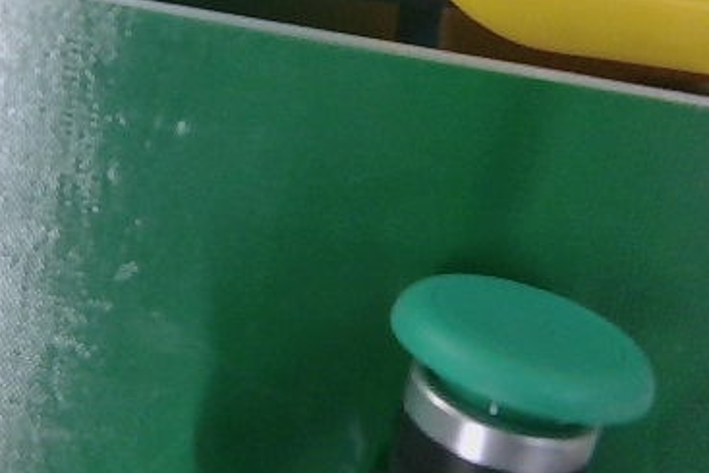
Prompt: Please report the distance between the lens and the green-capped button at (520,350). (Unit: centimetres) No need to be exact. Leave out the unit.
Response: 13

